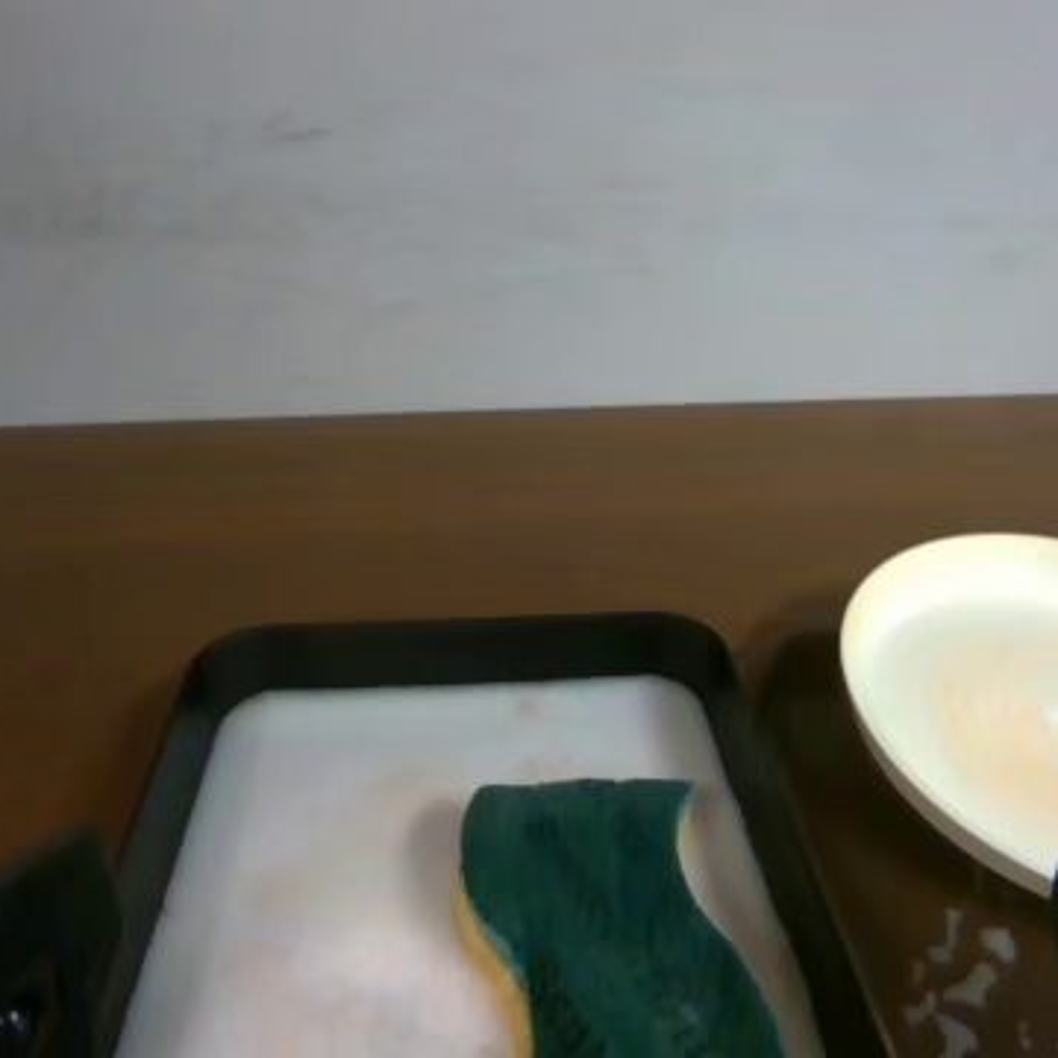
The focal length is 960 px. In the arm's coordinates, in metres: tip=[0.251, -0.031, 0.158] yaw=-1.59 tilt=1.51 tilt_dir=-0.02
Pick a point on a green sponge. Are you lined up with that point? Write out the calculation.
Green sponge: pixel (612, 965)
Where the gripper would land if lowered straight down: below the image
Gap right in the image ~ 0.012 m
Gap up in the image ~ 0.089 m
Image right, in the arm's axes = (cos(yaw), sin(yaw)) = (cos(-1.59), sin(-1.59)) = (-0.019, -1.000)
Image up, in the arm's axes = (-sin(yaw), cos(yaw)) = (1.000, -0.019)
Move = gap right * image right + gap up * image up = 0.012 * (-0.019, -1.000) + 0.089 * (1.000, -0.019) = (0.089, -0.014) m
Target = tip + move = (0.251, -0.031) + (0.089, -0.014) = (0.340, -0.045) m
Distance to move = sqrt(0.089**2 + (-0.014)**2) = 0.090 m
Lined up (within 0.02 m)? 0.090 >= 0.02, so no
